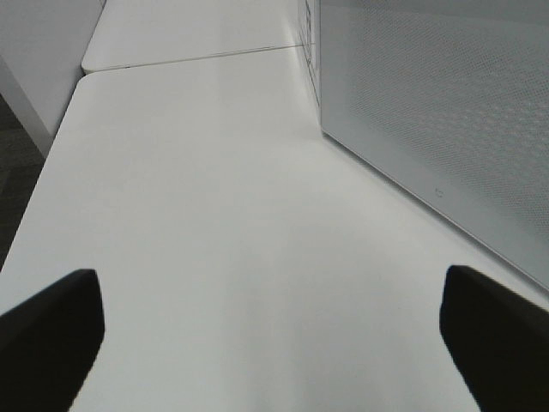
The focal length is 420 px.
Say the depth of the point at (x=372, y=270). 403 mm
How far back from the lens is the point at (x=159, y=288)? 412 mm
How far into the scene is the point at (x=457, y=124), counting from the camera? 349 mm
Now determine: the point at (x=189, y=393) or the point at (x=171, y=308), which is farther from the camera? the point at (x=171, y=308)
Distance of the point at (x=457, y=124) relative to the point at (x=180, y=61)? 487 mm
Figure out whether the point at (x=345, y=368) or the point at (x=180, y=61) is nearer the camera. the point at (x=345, y=368)
